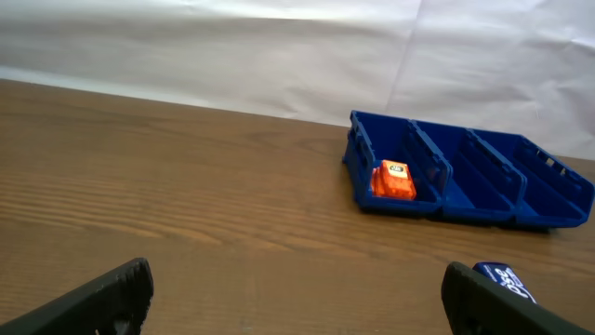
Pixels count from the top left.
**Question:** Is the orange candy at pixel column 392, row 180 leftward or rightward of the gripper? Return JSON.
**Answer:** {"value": "right"}

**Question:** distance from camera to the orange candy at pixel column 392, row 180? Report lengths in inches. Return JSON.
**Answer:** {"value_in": 15}

